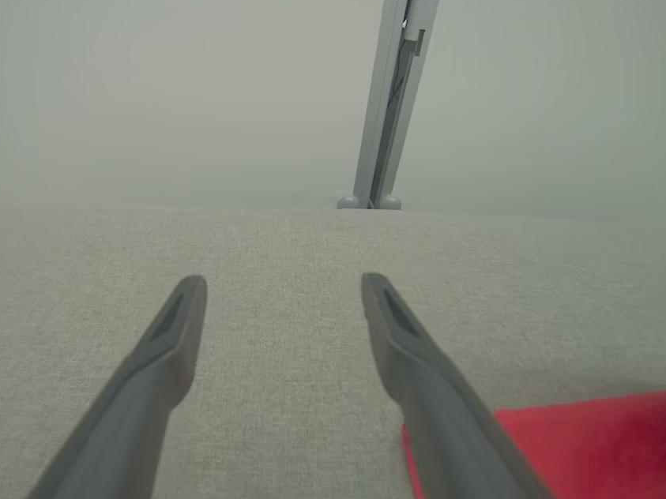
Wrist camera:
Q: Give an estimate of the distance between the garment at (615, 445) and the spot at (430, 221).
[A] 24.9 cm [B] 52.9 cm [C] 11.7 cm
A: [A] 24.9 cm
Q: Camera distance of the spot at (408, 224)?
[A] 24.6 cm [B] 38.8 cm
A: [B] 38.8 cm
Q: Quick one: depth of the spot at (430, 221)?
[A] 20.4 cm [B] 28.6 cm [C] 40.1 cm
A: [C] 40.1 cm
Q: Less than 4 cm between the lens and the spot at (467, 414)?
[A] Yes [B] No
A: [B] No
